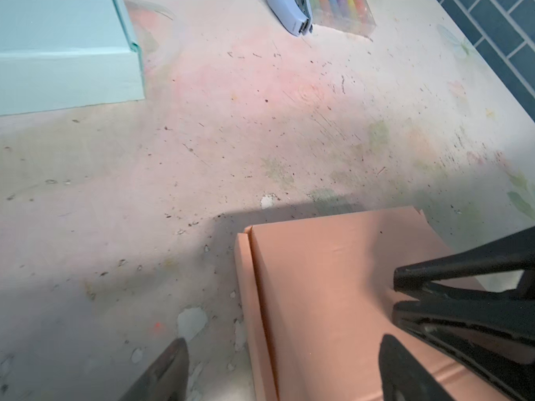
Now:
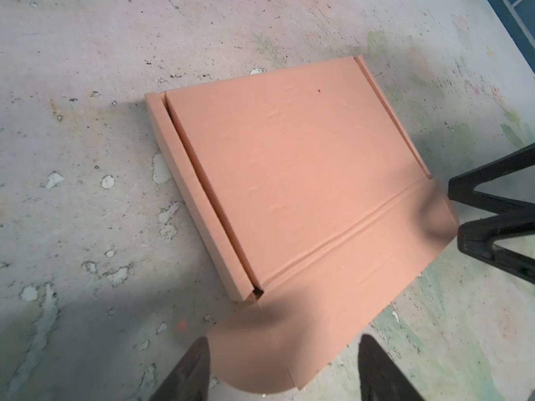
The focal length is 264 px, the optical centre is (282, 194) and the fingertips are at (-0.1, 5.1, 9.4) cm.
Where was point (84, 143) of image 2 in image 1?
[114, 318]
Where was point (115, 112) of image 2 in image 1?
[140, 276]
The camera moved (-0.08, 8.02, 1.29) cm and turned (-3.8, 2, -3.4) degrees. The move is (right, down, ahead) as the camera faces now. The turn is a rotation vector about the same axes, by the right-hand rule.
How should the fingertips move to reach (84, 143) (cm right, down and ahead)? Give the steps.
In image 1: (114, 318)
Lens distortion: small, but non-square pixels can throw off triangulation
Depth by eye ≈ 14.7 cm
Right of the camera = (x − centre x) × depth ÷ focal length = (84 − 282) × 14.7 ÷ 264 = -11.0 cm
Down from the camera = (y − centre y) × depth ÷ focal length = (143 − 194) × 14.7 ÷ 264 = -2.8 cm
Offset = (right, down, depth) − fingertips = (-11.0, -2.8, 14.7) − (-0.1, 5.1, 9.4) = (-10.9, -7.9, 5.3) cm
If I closed now, would that point be between the fingertips? no
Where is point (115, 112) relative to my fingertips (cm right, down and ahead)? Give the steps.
In image 1: (140, 276)
Lens distortion: small, but non-square pixels can throw off triangulation
Depth by eye ≈ 15.9 cm
Right of the camera ≈ -10.0 cm
Down from the camera ≈ -4.7 cm
Offset = (right, down, depth) − fingertips = (-10.0, -4.7, 15.9) − (-0.1, 5.1, 9.4) = (-9.9, -9.8, 6.5) cm
If I closed now, would that point be between the fingertips? no
